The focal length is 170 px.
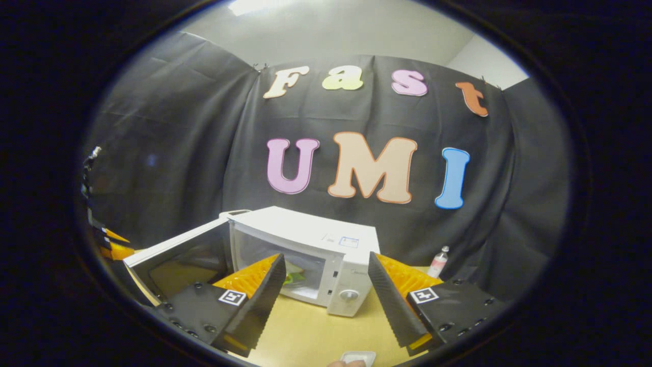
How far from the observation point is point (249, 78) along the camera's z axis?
0.81 meters

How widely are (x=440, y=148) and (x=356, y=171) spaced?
1.310ft

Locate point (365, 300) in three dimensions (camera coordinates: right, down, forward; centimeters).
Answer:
(12.9, 42.3, 40.6)

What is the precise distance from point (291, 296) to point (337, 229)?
277 mm

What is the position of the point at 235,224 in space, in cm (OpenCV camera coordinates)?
(-24.2, 11.0, 37.4)

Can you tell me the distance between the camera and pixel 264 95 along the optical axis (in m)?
0.81

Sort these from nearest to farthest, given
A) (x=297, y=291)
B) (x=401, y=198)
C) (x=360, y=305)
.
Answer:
(x=360, y=305) < (x=297, y=291) < (x=401, y=198)

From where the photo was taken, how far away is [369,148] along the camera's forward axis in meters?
0.65

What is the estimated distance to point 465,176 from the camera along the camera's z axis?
0.54 metres

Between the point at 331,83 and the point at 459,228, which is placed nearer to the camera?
the point at 459,228

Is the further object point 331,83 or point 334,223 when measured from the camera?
point 331,83

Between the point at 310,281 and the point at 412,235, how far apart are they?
0.48 meters

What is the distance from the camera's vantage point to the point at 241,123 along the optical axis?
820 mm

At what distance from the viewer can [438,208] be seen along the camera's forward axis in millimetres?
588

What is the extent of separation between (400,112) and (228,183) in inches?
39.32

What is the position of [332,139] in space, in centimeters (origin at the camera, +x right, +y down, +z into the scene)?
(2.4, -24.2, 69.4)

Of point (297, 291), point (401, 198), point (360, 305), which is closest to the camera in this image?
point (360, 305)

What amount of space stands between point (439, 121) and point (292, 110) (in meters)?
0.72

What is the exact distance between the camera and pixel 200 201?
730 millimetres

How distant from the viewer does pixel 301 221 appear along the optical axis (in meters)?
0.49

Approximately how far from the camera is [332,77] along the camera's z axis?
2.277ft

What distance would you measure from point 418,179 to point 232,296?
70.5cm

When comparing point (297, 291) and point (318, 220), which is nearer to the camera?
point (297, 291)
